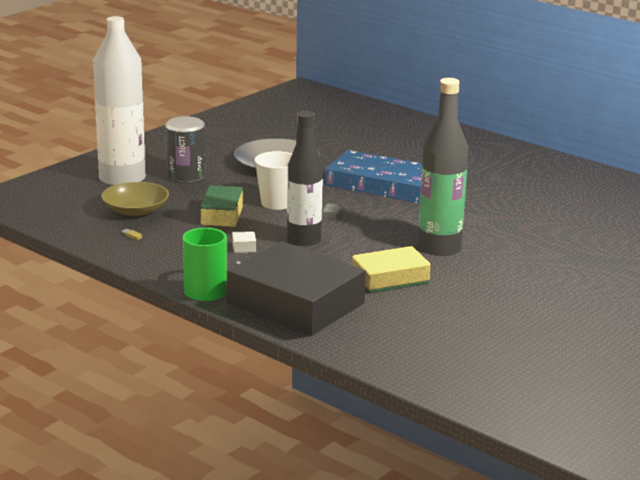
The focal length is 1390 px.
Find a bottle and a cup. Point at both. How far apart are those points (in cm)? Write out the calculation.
Bottle: pixel (443, 179), depth ~ 231.5 cm
Cup: pixel (273, 178), depth ~ 250.4 cm
Difference across the image ~ 29.0 cm
Depth difference = 250.4 - 231.5 = 18.9 cm
Total distance = sqrt(difference across the image**2 + depth difference**2) = sqrt(29.0**2 + 18.9**2) = 34.6 cm
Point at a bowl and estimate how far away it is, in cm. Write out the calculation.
Position in the image: (135, 198)
Edges: (102, 199), (166, 199)
Size in the image = 166 - 102 = 64 px
Real size ~ 11.5 cm
Distance from the camera = focal length * real size / size in the image = 1390 * 11.5 / 64 = 249.8 cm
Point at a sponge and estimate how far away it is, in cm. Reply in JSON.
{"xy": [393, 269], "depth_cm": 224.1}
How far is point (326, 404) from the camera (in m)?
3.531
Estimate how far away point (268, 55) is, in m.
6.173
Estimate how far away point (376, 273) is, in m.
2.230
